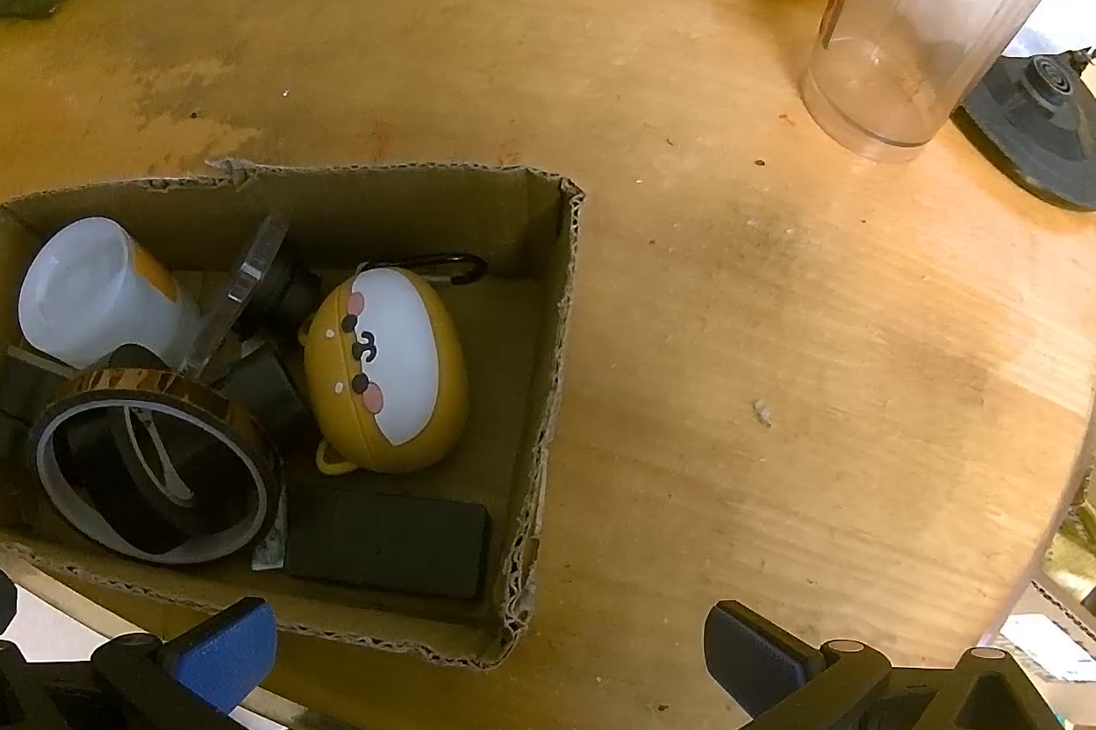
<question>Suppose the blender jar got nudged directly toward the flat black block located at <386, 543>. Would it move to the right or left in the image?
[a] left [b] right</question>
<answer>[a]</answer>
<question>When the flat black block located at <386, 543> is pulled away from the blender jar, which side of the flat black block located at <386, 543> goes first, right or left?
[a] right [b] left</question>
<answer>[b]</answer>
